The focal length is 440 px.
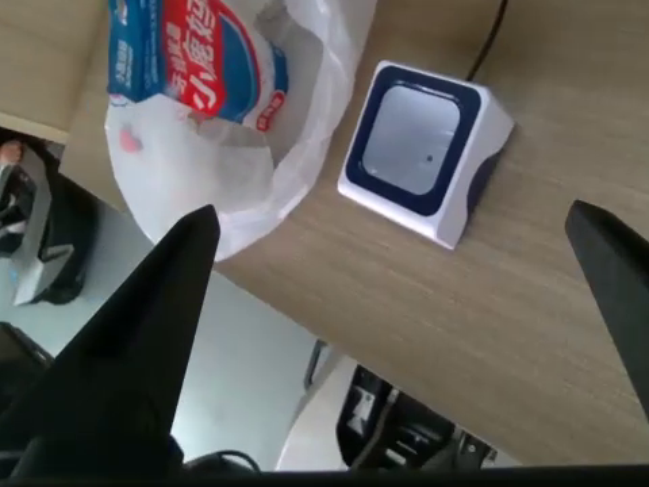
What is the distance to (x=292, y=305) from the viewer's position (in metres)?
0.392

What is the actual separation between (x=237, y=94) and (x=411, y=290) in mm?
239

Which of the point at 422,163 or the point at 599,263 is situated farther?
the point at 422,163

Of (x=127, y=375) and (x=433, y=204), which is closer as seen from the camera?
(x=127, y=375)

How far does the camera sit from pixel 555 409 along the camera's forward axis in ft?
0.877

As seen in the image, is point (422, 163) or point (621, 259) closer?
point (621, 259)

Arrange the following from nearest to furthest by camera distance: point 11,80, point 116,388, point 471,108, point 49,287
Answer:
point 116,388 → point 471,108 → point 11,80 → point 49,287

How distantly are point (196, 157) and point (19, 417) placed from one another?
1.390 ft

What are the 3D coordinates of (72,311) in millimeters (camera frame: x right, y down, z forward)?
(-1048, 284, 1919)

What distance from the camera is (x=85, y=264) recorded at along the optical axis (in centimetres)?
186.2

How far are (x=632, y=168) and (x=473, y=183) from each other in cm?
9.6

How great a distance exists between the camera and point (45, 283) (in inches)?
69.35

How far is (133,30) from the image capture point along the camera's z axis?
35.2cm

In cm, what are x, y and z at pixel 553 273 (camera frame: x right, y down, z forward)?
(15.0, 2.0, 27.9)

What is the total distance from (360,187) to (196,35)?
0.211m

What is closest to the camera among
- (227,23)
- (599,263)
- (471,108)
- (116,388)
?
(116,388)

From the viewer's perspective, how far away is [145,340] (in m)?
0.085

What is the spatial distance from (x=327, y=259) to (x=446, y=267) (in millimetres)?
104

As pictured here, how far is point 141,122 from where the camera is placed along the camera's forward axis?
1.410 ft

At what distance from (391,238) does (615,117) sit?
0.567ft

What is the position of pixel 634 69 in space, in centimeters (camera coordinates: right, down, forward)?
(19.8, -11.1, 26.8)

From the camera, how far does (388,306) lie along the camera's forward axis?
1.119 feet

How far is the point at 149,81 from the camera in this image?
35.0 cm
